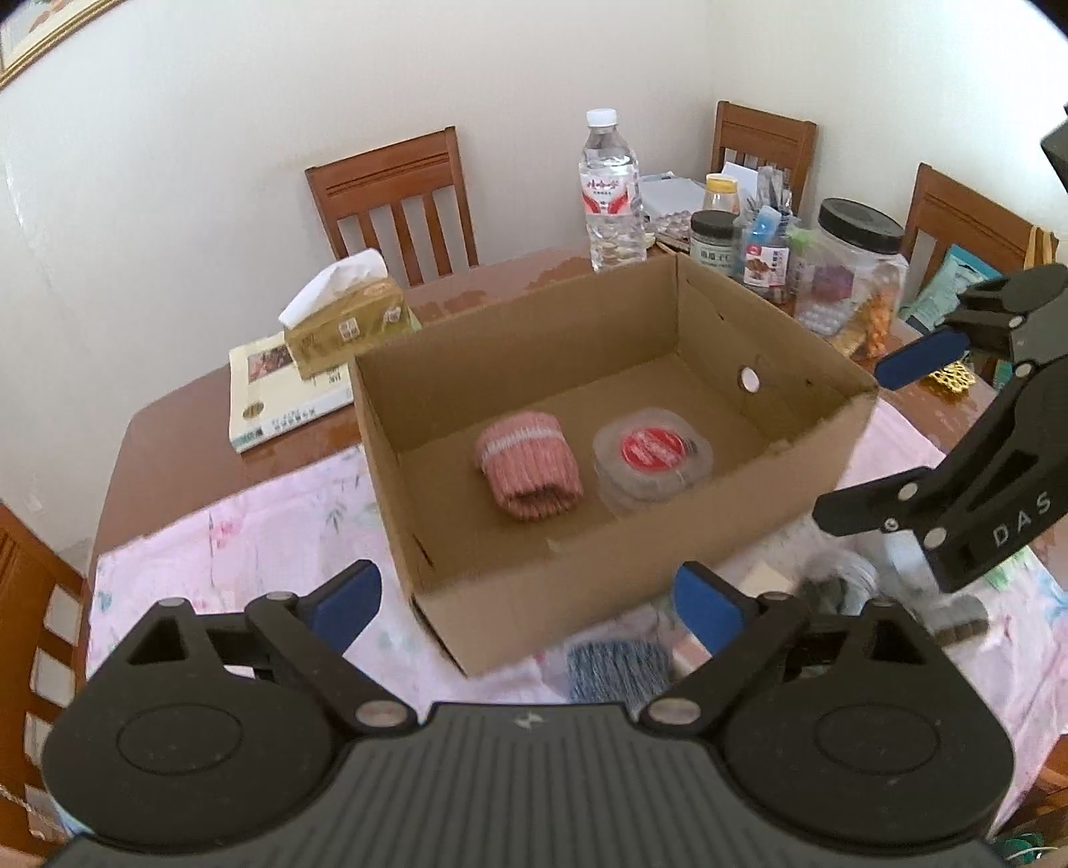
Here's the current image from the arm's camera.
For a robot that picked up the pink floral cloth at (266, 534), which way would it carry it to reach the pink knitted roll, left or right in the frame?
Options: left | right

right

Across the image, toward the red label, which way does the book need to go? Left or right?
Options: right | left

right

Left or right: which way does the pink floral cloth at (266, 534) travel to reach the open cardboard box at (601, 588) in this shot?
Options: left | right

right

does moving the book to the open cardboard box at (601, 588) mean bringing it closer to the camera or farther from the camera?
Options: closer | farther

closer

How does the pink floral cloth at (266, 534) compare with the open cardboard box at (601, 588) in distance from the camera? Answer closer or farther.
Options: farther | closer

farther

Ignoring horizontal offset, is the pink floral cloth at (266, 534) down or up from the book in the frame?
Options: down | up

down

